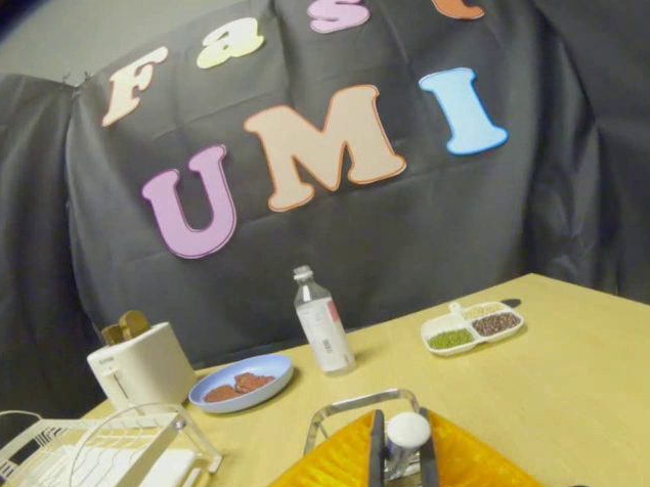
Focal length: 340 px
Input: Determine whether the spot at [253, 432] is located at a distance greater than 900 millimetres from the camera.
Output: No.
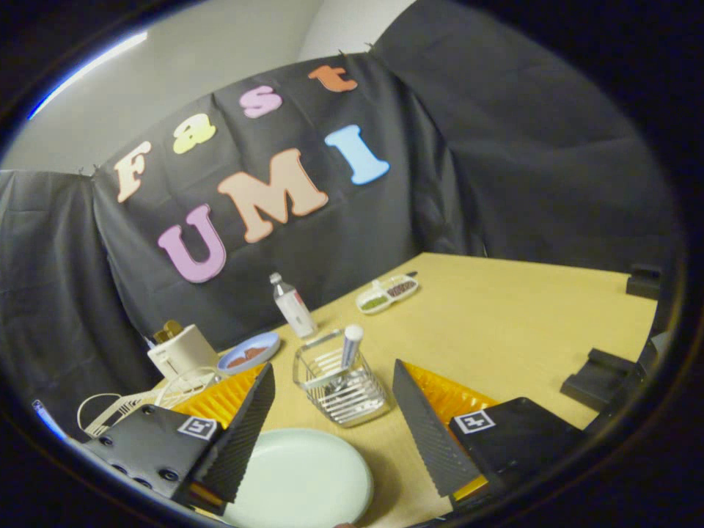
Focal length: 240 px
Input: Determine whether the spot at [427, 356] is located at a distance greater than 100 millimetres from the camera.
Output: Yes.
